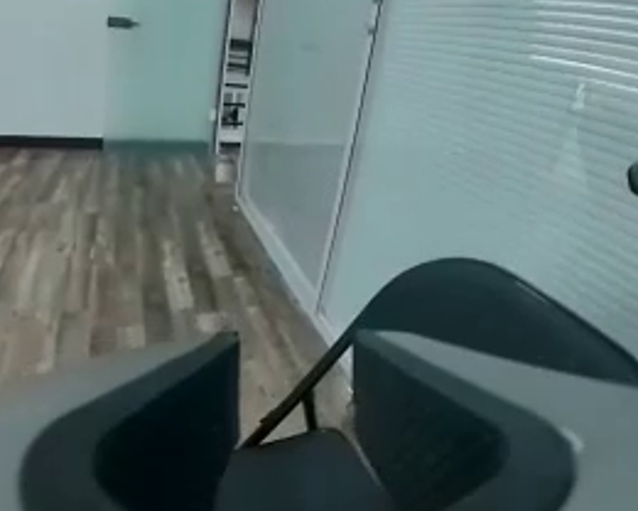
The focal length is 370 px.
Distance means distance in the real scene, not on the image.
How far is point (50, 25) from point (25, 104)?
56.1 cm

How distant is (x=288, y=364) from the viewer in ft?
4.011

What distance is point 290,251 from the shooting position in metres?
1.557

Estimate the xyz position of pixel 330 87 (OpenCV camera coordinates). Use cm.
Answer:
(4.1, -55.3, 113.3)

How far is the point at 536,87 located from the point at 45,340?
1.443m

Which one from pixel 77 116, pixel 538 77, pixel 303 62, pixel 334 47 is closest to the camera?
pixel 538 77

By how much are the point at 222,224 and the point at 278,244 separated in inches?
15.61

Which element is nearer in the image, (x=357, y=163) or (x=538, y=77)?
(x=538, y=77)

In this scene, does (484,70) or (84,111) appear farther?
(84,111)

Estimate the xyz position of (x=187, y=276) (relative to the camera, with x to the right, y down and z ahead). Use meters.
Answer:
(-0.528, 0.097, 1.470)

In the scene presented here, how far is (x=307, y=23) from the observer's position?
46.82 inches

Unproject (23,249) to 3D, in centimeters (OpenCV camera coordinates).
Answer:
(-122.7, 3.7, 130.6)

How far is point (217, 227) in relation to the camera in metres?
1.840

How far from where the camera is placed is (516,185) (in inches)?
26.22

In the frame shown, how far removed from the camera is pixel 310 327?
54.73 inches

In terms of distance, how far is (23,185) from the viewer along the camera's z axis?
169.7cm

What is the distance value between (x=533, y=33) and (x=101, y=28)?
2457 millimetres

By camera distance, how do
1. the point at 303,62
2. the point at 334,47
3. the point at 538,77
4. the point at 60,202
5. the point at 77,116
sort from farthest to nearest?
the point at 77,116 > the point at 60,202 > the point at 303,62 > the point at 334,47 > the point at 538,77

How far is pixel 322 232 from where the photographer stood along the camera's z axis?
1.305m

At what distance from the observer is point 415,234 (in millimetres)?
933

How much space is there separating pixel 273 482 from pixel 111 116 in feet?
8.173

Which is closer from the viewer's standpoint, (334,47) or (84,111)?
(334,47)

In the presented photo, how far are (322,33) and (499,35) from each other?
28.11 inches
